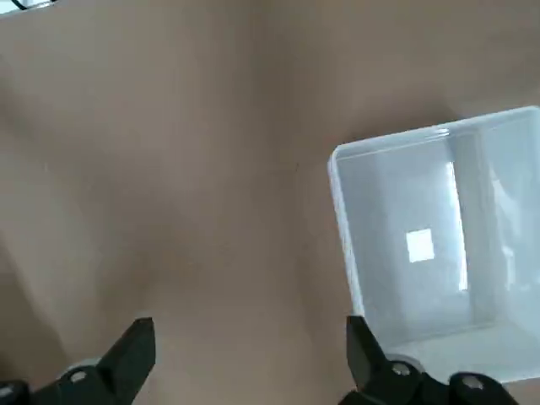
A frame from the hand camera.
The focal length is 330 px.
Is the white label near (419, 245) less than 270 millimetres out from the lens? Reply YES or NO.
NO
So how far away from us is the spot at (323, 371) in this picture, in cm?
50.2 centimetres
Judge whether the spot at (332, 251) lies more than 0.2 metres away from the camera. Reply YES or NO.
YES
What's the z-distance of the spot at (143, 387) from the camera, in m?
0.510 metres
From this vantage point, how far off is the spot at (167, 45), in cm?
45.5 centimetres
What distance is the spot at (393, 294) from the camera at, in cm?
48.5 centimetres
